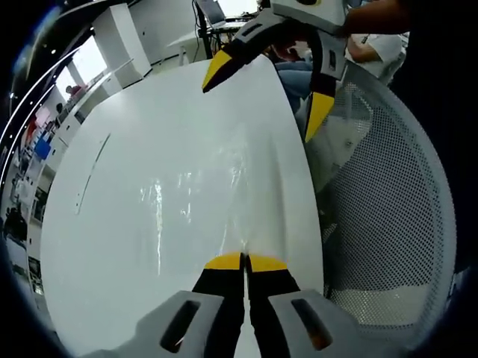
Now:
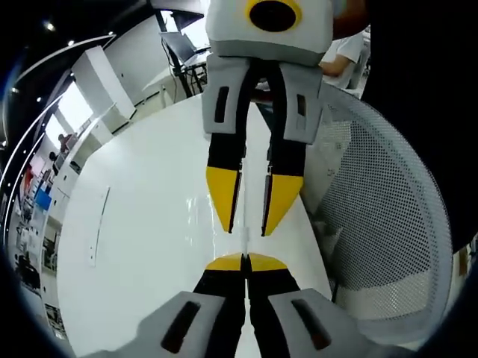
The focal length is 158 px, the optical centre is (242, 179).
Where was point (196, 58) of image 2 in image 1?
[224, 24]
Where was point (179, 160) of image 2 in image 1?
[187, 115]
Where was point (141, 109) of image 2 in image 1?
[157, 68]
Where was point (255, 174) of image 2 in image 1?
[264, 141]
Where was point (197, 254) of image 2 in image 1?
[185, 215]
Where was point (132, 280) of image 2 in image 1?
[112, 233]
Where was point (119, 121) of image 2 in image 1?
[132, 77]
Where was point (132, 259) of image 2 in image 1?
[116, 211]
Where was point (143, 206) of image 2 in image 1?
[139, 156]
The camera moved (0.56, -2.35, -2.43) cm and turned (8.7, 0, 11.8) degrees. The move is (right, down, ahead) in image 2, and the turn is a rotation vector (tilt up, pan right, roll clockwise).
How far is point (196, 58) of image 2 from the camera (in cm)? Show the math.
Match in image 1: (224, 24)
Lens distortion: too large to triangulate
Estimated depth ~ 68.6 cm
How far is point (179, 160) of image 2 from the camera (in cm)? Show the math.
Match in image 1: (187, 115)
Lens distortion: too large to triangulate
Estimated depth ~ 40.2 cm
